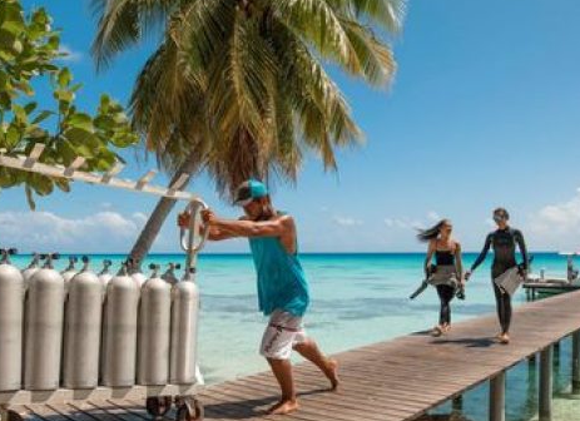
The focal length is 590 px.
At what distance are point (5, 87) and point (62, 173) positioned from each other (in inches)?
25.9

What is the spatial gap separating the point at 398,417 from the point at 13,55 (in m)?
4.67

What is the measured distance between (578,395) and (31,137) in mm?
15328

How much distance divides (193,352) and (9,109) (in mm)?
2213

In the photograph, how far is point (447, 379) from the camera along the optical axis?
26.3 ft

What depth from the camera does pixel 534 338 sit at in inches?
470

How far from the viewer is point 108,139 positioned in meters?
4.55

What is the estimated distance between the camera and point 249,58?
12322mm

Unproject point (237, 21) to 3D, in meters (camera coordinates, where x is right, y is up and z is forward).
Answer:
(-1.12, 3.97, 12.86)

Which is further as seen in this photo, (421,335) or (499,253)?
(421,335)

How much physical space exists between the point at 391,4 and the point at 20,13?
12615mm

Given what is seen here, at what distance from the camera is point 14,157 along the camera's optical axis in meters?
4.00

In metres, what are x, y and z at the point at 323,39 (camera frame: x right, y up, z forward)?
(0.72, 3.61, 12.89)

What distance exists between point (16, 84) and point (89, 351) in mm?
2015

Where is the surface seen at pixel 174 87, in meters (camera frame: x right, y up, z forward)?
(-2.34, 2.49, 12.21)

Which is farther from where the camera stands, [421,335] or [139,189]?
[421,335]

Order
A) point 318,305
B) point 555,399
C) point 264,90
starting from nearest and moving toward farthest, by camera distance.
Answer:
point 264,90, point 555,399, point 318,305

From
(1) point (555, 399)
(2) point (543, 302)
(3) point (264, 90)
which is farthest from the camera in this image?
(2) point (543, 302)

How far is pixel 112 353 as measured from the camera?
4137 millimetres

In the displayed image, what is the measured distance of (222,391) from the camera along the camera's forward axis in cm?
693

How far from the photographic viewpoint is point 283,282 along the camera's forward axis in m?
5.44

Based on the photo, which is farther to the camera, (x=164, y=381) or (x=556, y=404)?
(x=556, y=404)

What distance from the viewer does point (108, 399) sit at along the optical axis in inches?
162
